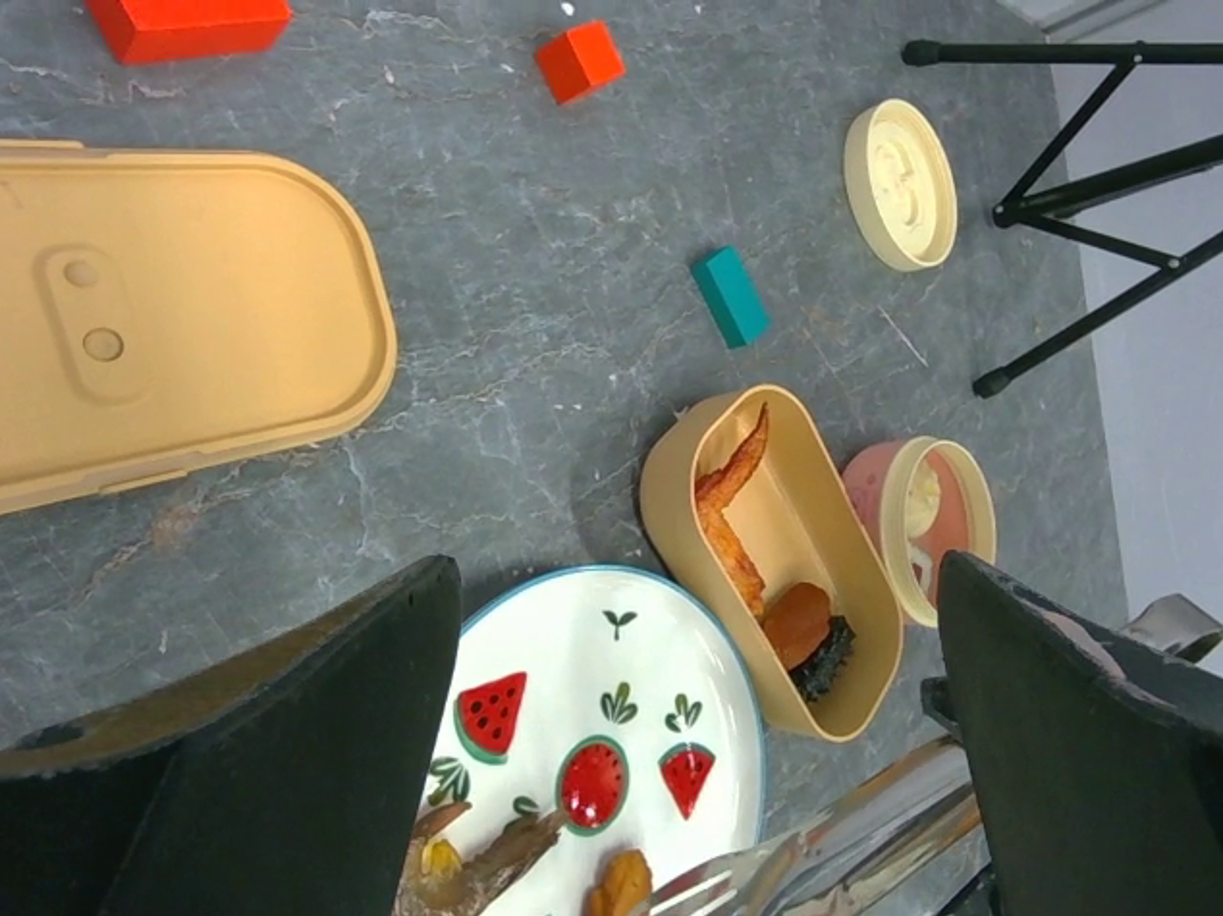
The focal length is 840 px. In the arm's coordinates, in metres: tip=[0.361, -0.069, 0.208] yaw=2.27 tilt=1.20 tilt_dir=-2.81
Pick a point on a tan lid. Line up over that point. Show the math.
Tan lid: pixel (107, 328)
Going straight down, the gripper lands at: (319, 591)
Error right in the image ≈ -0.070 m
Error up in the image ≈ 0.077 m
Image right, in the arm's axes = (cos(yaw), sin(yaw)) = (cos(2.27), sin(2.27)) = (-0.644, 0.765)
Image up, in the arm's axes = (-sin(yaw), cos(yaw)) = (-0.765, -0.644)
Move = error right × image right + error up × image up = -0.070 × (-0.644, 0.765) + 0.077 × (-0.765, -0.644) = (-0.014, -0.103) m
New position = tip + move = (0.361, -0.069) + (-0.014, -0.103) = (0.347, -0.172) m
Length of the move = √((-0.014)² + (-0.103)²) = 0.104 m
Lined up already (within 0.02 m)? 0.104 ≥ 0.02, so no
